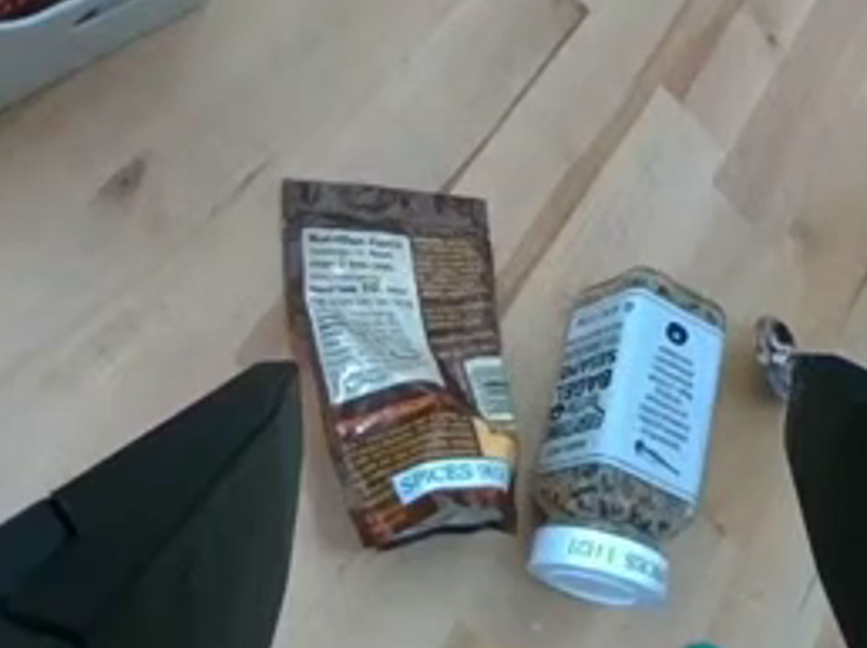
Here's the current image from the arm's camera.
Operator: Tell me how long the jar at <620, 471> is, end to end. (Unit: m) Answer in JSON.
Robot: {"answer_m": 0.11}
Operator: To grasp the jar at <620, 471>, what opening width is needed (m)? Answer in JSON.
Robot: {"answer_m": 0.05}
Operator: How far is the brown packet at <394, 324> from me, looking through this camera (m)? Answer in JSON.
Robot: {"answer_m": 0.36}
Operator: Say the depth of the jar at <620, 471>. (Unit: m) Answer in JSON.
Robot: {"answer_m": 0.35}
